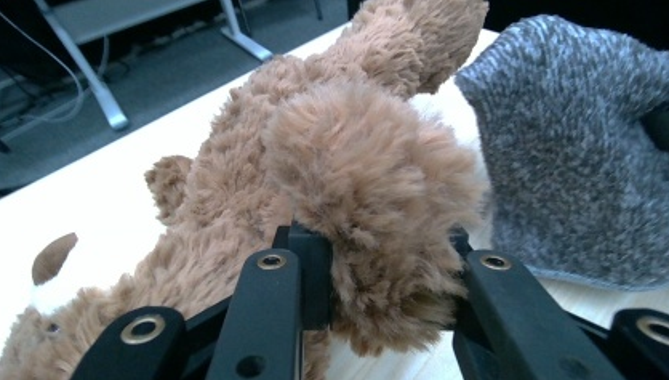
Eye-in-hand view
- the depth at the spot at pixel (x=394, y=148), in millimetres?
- Roughly 82 mm.
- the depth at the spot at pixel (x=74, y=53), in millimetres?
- Roughly 1495 mm.
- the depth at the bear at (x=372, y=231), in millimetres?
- Roughly 76 mm.
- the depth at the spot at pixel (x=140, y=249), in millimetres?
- Roughly 259 mm.
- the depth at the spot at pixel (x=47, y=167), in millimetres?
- Roughly 1366 mm.
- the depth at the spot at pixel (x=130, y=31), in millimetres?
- Roughly 1874 mm.
